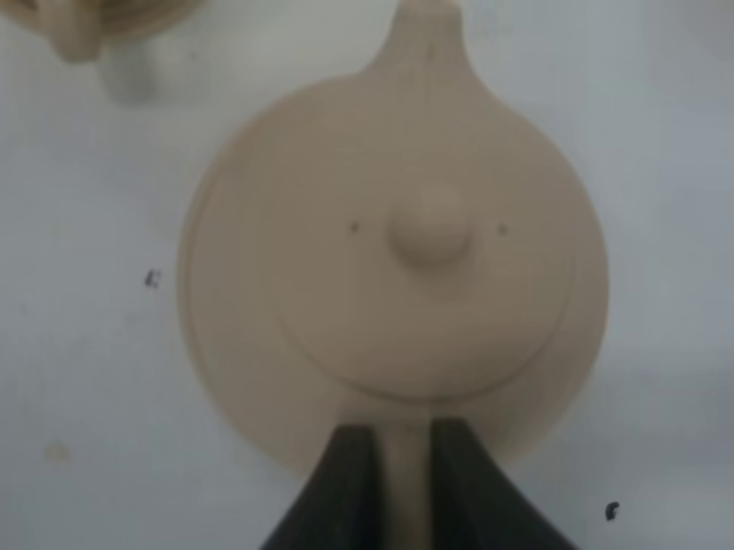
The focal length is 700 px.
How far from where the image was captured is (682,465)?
209 millimetres

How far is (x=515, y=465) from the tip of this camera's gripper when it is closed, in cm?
9.2

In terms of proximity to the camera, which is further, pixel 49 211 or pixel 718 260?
pixel 718 260

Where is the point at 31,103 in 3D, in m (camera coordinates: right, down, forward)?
(-0.090, -0.046, 0.188)

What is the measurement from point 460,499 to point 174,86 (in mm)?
148

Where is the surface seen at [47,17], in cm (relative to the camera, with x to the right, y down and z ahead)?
(-7.1, -5.7, 15.5)

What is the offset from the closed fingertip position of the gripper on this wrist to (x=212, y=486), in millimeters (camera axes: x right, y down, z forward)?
(-44, 26, 67)

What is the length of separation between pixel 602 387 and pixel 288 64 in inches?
5.15

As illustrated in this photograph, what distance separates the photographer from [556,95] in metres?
0.212

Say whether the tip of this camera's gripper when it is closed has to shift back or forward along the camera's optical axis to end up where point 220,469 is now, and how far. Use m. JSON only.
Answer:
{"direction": "forward", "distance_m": 0.068}

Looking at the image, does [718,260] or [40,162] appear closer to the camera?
[40,162]

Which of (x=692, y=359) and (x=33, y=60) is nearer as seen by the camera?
(x=33, y=60)

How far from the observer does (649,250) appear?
0.212 meters

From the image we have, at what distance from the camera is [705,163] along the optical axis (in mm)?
218

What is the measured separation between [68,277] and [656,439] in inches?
6.78

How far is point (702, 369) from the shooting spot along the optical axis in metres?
0.212

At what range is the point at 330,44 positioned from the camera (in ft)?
0.665

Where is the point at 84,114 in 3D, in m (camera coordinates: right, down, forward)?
(-0.077, -0.044, 0.190)

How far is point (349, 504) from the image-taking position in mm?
89

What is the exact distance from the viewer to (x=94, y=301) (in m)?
0.186

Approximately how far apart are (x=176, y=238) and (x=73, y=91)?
48 millimetres

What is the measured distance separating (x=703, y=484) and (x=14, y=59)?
0.229 metres

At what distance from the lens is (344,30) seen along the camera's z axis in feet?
0.668

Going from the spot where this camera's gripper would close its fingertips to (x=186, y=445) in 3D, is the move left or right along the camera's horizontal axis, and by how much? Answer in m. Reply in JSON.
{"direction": "left", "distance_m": 0.051}

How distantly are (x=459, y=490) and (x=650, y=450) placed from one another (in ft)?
0.453
